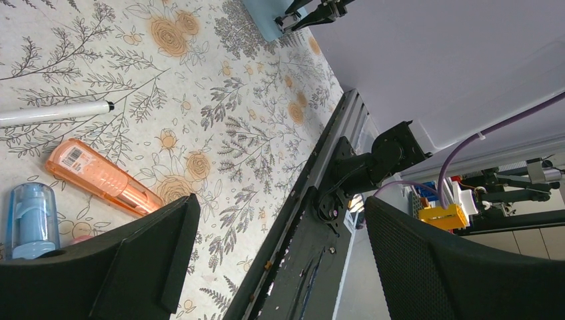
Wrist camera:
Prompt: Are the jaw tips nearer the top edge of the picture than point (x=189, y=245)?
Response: Yes.

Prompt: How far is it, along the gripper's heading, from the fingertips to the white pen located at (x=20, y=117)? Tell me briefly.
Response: 2.2 inches more.

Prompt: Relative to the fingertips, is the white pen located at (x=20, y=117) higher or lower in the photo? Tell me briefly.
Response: In the photo, the white pen located at (x=20, y=117) appears higher than the fingertips.

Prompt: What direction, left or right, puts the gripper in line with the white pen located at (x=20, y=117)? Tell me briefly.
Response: It's left for the white pen located at (x=20, y=117).

